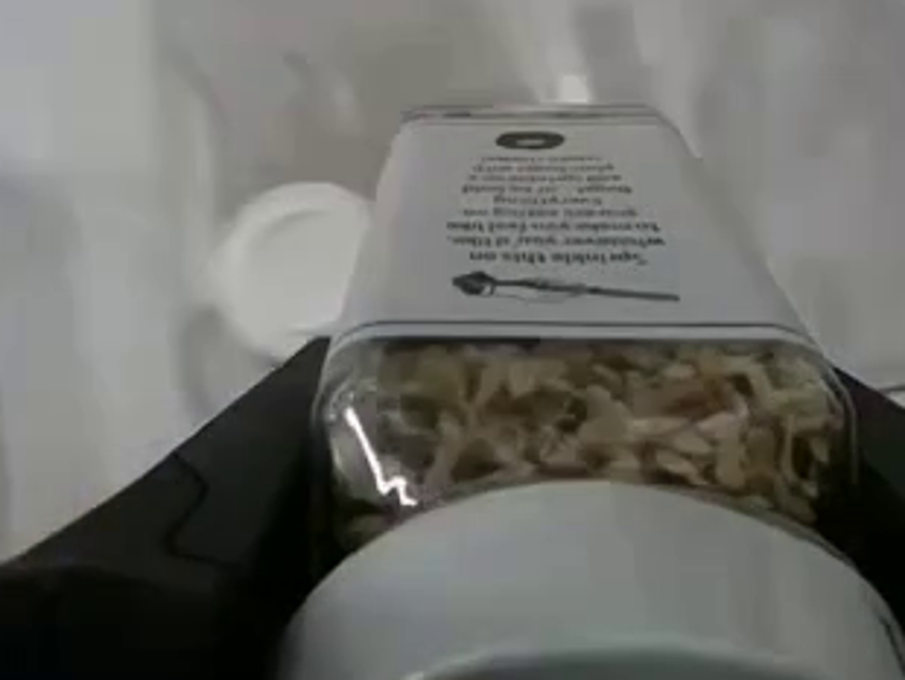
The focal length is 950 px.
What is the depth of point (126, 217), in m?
0.357
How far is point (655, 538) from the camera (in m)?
0.061
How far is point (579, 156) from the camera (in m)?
0.119
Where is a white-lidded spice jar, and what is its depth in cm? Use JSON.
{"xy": [573, 342], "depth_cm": 7.5}
